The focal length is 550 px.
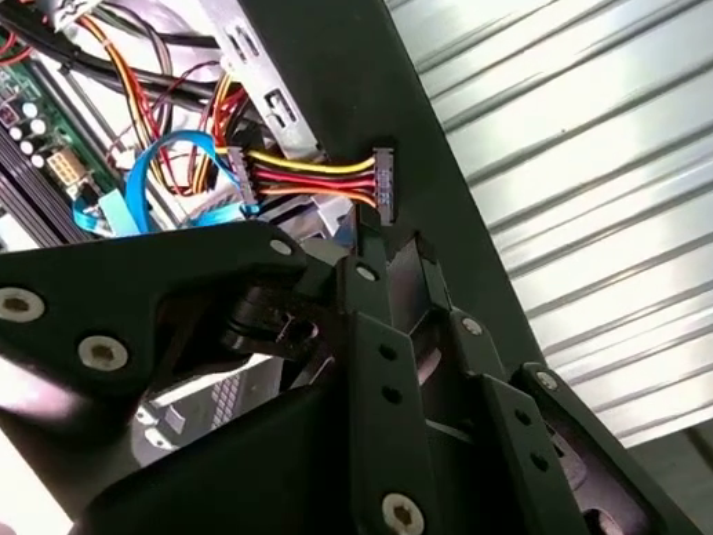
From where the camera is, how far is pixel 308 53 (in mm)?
161

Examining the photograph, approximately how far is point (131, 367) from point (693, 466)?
1690 millimetres

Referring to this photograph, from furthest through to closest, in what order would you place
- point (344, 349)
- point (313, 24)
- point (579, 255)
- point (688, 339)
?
point (688, 339) → point (579, 255) → point (313, 24) → point (344, 349)

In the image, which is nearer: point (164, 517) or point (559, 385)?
point (164, 517)

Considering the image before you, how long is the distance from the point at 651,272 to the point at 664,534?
0.358 m

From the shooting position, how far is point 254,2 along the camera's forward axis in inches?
6.08

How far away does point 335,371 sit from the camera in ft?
0.312

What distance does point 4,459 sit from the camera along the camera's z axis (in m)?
0.066

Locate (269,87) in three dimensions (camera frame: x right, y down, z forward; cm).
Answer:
(-2.7, -5.5, 16.9)

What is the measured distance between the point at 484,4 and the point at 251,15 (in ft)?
0.671

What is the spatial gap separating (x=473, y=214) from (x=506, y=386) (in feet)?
0.311

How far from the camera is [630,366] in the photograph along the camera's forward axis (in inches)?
17.28

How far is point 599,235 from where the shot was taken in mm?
387

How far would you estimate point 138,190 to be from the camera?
0.168 m

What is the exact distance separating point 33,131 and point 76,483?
1.040 ft

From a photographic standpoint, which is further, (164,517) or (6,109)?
(6,109)

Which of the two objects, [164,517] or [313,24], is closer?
[164,517]

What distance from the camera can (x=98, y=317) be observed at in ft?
0.242

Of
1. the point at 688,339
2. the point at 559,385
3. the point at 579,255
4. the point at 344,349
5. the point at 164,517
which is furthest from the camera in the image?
the point at 688,339

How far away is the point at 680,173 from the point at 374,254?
0.320 m

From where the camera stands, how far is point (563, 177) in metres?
0.366

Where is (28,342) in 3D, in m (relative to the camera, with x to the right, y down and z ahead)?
(-0.040, 0.009, 0.065)

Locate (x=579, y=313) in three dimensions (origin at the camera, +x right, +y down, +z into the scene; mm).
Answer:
(170, 35, 417)
